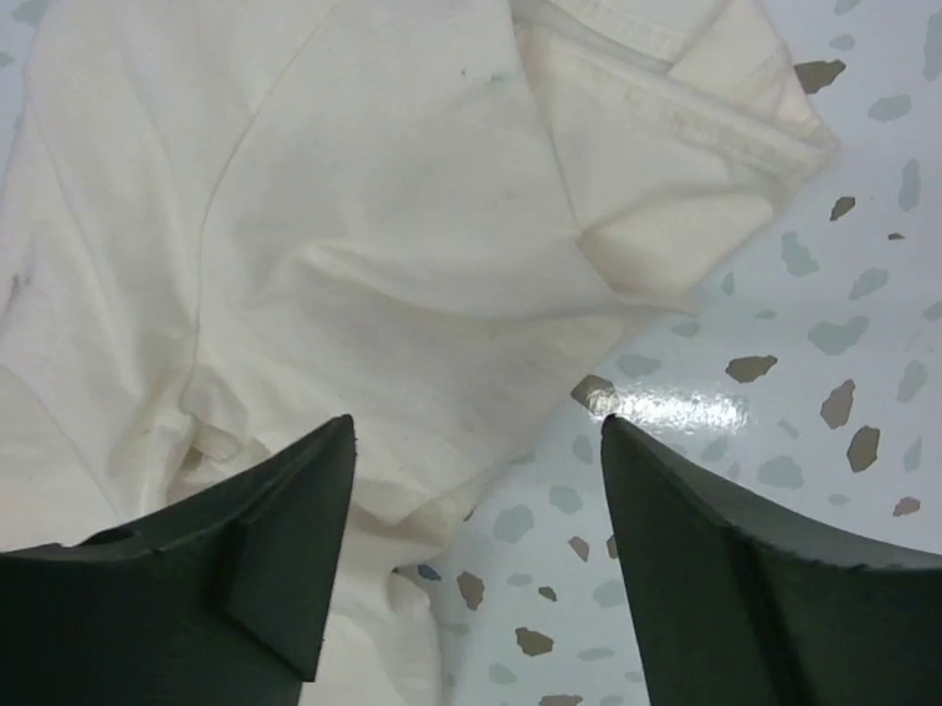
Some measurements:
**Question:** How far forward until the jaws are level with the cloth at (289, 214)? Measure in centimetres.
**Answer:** 10.7 cm

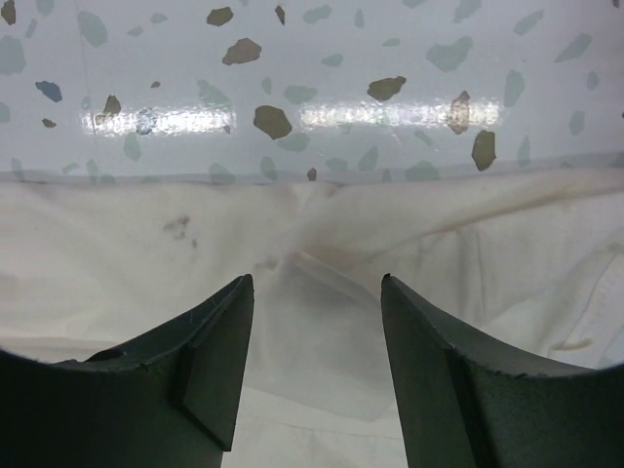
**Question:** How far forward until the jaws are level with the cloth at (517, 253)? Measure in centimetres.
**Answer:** 2.3 cm

